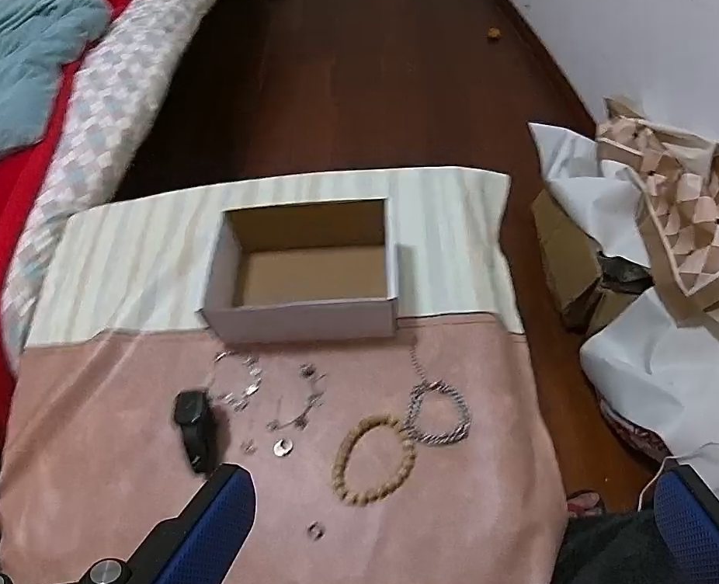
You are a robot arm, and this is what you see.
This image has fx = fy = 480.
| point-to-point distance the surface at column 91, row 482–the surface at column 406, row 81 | 1.41 m |
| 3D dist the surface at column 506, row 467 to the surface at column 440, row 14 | 1.90 m |
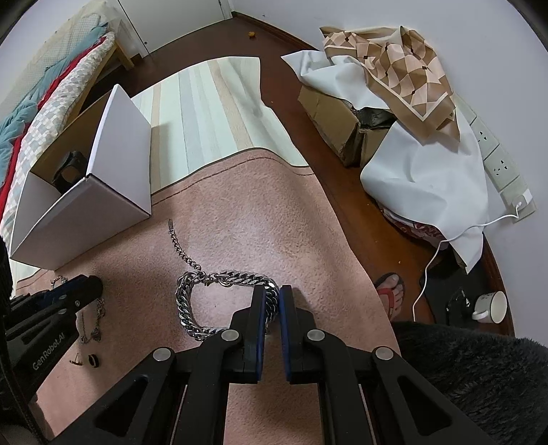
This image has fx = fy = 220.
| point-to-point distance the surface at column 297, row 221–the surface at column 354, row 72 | 0.59 m |
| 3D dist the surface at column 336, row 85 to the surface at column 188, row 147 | 0.49 m |
